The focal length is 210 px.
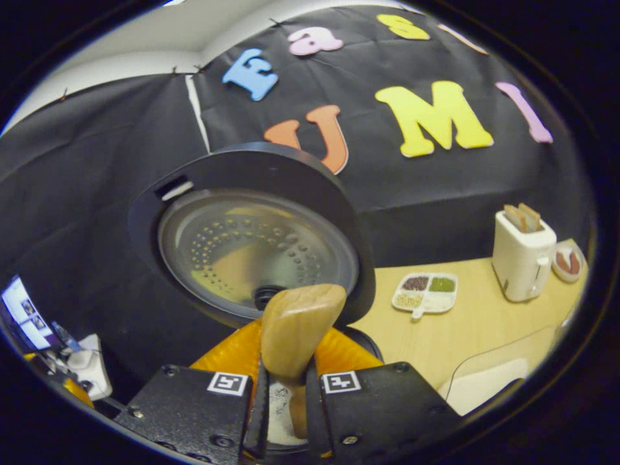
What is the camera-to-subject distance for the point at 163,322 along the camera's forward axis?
2.361 ft

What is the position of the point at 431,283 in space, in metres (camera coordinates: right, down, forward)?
(0.324, 0.146, 0.467)

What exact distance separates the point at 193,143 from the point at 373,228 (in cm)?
82.3

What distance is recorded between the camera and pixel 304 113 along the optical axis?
642mm

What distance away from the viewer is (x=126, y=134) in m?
0.592

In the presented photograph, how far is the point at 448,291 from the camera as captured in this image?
409 millimetres

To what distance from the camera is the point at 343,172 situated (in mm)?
678

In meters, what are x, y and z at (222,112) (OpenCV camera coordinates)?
(-0.343, -0.577, 0.678)

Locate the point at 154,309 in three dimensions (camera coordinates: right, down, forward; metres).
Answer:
(-0.711, 0.414, 0.711)

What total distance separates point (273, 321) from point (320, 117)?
75.2cm

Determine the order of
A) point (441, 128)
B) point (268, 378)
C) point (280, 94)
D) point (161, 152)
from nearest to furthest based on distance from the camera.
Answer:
point (268, 378) → point (441, 128) → point (280, 94) → point (161, 152)

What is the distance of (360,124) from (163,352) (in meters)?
1.378

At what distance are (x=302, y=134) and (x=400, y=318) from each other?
0.704 metres

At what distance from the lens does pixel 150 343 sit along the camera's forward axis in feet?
2.052

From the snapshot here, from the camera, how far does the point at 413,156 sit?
22.82 inches

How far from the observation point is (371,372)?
65 millimetres

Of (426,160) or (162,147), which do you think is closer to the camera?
(426,160)

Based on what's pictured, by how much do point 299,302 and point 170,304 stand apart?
102.3 centimetres

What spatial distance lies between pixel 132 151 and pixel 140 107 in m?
0.300

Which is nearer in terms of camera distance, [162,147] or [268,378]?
[268,378]

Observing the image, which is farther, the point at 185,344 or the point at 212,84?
the point at 185,344

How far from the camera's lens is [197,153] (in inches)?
28.70

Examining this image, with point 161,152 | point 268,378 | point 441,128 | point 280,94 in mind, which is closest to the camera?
point 268,378
